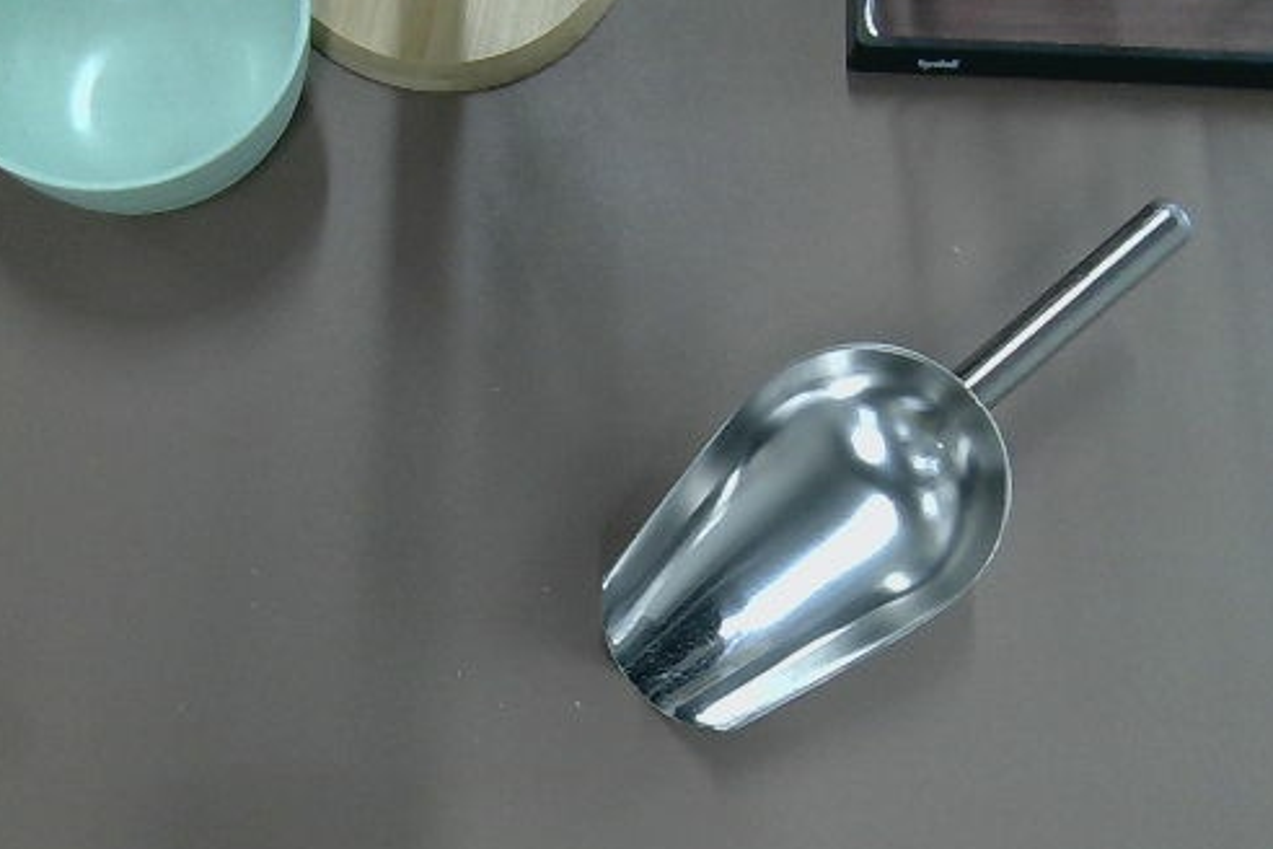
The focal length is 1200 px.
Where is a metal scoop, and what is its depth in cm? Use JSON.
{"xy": [839, 513], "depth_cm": 41.4}
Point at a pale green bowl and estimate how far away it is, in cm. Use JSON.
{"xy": [128, 94], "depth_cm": 45.6}
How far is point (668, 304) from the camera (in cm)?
45.2
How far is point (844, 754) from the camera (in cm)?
42.4
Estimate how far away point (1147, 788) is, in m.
0.423
